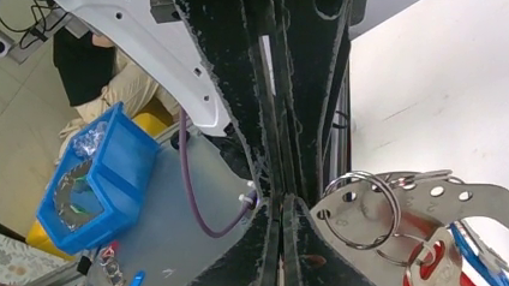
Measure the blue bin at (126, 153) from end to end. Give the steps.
True size ≈ 25.8 cm
Endpoints: (69, 252), (131, 120)
Size in pixels = √((131 - 69)² + (252 - 120)²) = 146 px
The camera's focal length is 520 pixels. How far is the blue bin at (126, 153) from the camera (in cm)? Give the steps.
Depth = focal length × true size / size in pixels = 520 × 25.8 / 146 = 91.9 cm
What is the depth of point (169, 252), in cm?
74.1
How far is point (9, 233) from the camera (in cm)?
258.3
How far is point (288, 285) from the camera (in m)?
0.086
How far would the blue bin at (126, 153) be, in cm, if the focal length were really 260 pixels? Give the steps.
Depth = focal length × true size / size in pixels = 260 × 25.8 / 146 = 45.9 cm
